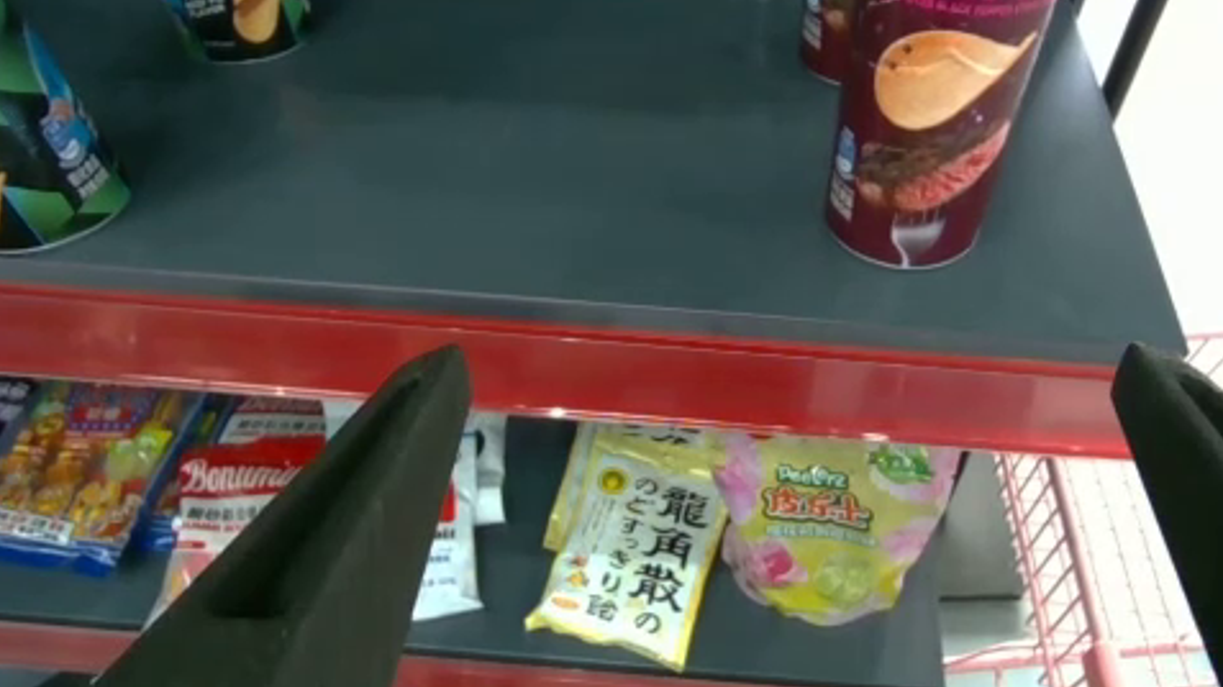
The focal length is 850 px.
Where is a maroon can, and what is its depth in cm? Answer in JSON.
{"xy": [957, 3], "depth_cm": 25.8}
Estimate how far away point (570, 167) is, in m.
0.385
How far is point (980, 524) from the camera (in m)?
1.285
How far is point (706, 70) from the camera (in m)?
0.438
